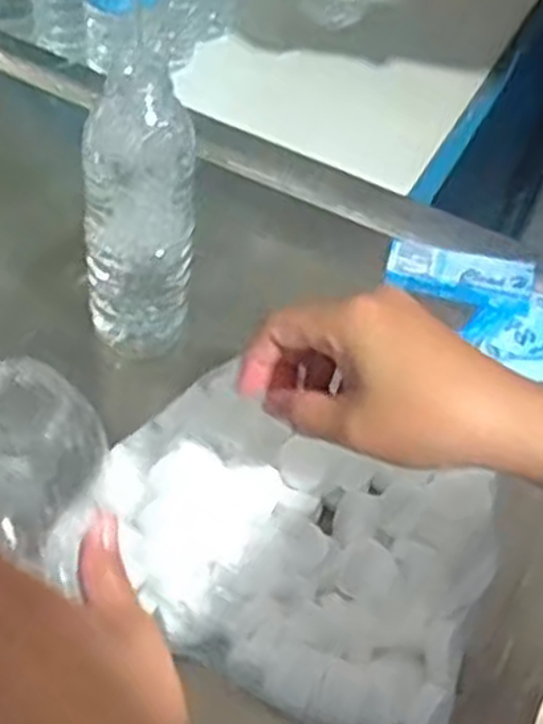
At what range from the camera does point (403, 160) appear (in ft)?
2.91

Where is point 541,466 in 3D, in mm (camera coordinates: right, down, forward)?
(107, 42, 384)

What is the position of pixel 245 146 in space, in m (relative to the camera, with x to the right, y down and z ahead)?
(-0.020, -0.166, 0.716)

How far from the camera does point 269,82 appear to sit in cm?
87.2

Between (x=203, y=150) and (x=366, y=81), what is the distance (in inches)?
8.93

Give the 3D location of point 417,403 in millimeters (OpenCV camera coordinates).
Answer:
(59, 17, 389)

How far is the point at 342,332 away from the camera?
0.40m

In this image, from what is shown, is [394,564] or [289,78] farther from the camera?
[289,78]

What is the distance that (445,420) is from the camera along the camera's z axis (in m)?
0.39

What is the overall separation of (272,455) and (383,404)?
0.14 meters

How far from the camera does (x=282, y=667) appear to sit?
1.558 ft

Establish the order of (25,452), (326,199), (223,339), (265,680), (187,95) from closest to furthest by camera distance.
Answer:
(25,452) → (265,680) → (223,339) → (326,199) → (187,95)

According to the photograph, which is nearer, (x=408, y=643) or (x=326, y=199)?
(x=408, y=643)

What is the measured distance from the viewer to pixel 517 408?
381mm

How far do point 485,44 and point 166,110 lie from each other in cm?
50.7

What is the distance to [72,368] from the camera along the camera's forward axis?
0.62 m

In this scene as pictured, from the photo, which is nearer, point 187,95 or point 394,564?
point 394,564

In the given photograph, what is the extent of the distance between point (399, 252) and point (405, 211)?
0.126ft

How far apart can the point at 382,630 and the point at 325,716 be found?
0.171 ft

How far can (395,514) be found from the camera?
52.2 cm

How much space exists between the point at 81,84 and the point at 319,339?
44.1 centimetres

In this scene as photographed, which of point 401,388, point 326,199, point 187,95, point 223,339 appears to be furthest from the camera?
point 187,95

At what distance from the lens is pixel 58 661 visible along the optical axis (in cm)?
32.3
